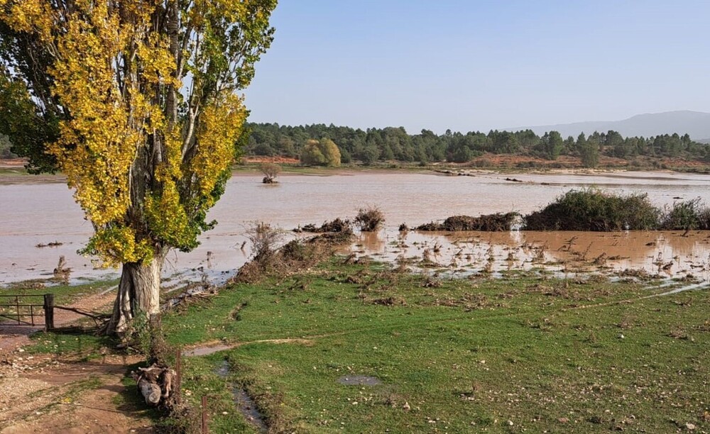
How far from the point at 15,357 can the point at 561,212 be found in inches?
1475

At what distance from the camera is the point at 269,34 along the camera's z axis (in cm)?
1694

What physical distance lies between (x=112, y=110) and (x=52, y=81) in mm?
2462

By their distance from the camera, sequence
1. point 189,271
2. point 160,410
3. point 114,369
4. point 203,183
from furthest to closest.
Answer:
point 189,271 → point 203,183 → point 114,369 → point 160,410

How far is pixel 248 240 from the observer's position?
36938 millimetres

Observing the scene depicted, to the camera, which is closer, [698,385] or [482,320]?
[698,385]

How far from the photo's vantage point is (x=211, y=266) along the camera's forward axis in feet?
95.0

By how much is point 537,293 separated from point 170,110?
14986mm

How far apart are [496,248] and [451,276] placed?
9.53 metres

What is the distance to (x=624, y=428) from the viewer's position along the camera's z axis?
1037 cm

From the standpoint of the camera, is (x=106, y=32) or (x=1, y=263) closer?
(x=106, y=32)

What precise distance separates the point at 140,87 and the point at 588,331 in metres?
14.5

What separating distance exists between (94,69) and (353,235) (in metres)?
25.6

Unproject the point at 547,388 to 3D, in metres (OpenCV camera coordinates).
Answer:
(4.24, 3.77, 12.42)

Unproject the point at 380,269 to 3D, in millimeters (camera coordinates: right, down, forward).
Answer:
(1220, 2527, 27344)

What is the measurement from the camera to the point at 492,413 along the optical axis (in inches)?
438

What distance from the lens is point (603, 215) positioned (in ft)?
136

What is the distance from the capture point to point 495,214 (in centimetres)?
4381

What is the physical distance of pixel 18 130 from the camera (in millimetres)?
14469

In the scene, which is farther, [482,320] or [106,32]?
[482,320]

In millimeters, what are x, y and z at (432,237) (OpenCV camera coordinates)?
(5273, 1434, 38656)

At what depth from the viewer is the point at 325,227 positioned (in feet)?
131

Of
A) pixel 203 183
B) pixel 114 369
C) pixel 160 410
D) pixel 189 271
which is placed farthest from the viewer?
pixel 189 271
